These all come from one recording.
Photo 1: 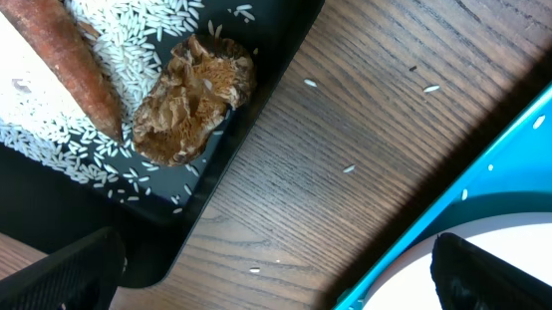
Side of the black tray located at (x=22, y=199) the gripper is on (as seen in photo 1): right
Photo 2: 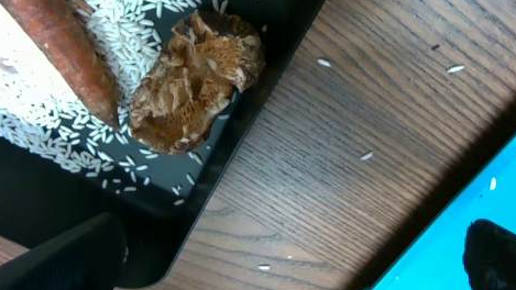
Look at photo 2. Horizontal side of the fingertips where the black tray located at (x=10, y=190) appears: left
